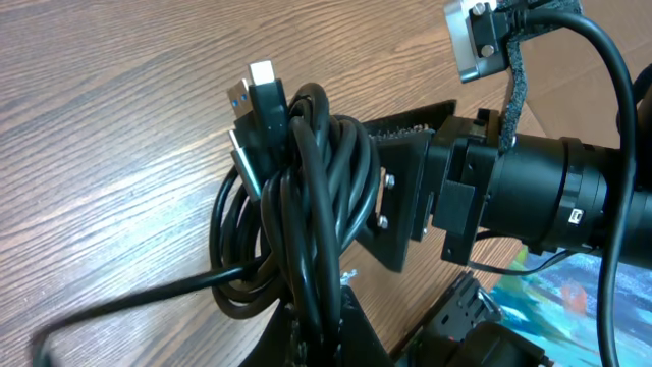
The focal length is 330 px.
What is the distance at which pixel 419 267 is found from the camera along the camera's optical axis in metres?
0.491

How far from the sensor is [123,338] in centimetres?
32.6

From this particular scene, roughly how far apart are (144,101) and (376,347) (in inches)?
16.46

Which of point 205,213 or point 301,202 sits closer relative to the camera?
point 301,202

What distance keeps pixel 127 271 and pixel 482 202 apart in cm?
34.7

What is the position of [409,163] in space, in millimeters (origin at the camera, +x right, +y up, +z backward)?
(35, 9, -140)

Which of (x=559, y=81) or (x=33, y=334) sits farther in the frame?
(x=559, y=81)

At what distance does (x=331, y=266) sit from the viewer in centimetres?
7.8

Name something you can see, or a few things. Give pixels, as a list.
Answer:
- cables (305, 194)

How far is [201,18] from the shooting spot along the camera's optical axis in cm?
44.5

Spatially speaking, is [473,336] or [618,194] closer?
[618,194]

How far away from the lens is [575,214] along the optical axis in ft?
0.506

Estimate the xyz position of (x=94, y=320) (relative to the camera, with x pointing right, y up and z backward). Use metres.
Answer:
(-0.227, -0.133, -0.320)

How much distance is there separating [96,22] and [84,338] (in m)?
0.349

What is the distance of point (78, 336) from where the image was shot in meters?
0.312

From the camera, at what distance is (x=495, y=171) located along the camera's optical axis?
0.161m

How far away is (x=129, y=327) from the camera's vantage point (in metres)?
0.330

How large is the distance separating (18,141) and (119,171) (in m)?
0.093
